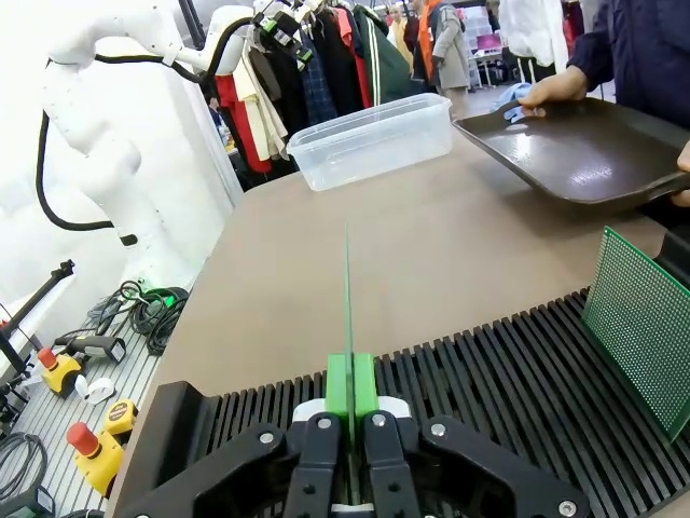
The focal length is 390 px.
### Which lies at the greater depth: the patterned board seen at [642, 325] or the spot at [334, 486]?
The patterned board seen at [642, 325].

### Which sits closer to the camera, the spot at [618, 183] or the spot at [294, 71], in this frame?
The spot at [618, 183].

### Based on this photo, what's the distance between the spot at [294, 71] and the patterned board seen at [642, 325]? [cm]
188.9cm.

